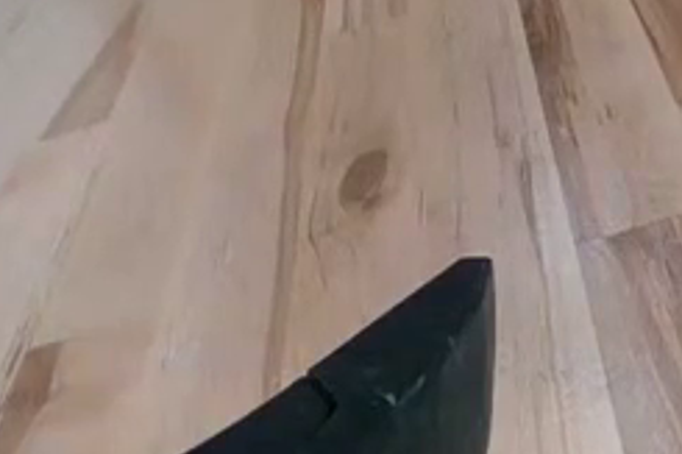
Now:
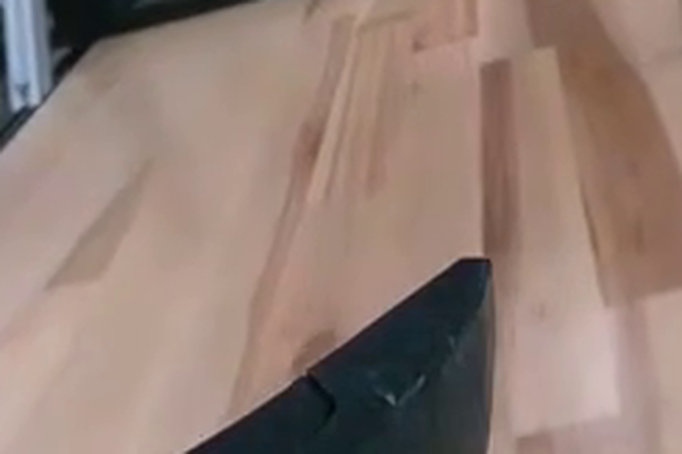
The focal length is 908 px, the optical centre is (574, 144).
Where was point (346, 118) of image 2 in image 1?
out of view
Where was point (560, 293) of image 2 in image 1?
[626, 95]
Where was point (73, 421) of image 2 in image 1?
[107, 258]
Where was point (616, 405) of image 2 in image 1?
out of view
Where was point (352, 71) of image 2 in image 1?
out of view
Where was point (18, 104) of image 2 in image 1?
out of view
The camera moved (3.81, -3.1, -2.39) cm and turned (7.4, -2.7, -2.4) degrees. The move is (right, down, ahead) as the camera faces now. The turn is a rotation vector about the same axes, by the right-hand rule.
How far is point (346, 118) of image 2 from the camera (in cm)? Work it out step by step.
Same point in image 1: out of view, so can't triangulate
Depth ≈ 50.9 cm
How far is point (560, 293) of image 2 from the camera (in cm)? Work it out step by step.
Same point in image 1: (626, 95)
Lens distortion: small
Without the rotation = (626, 95) rotated by (-7.4, 2.7, 2.4) degrees = (669, 216)
Parallax in x = 669 - 560 = 109 px
Pixels from centre = 669 - 574 = 95 px
Depth = (focal length * move right - pixels from centre * move ahead) / parallax = (908 * 3.81 - 95 * (-2.39)) / 109 = (3459.48 - (-227.05)) / 109 = 3686.53 / 109 = 33.8 cm
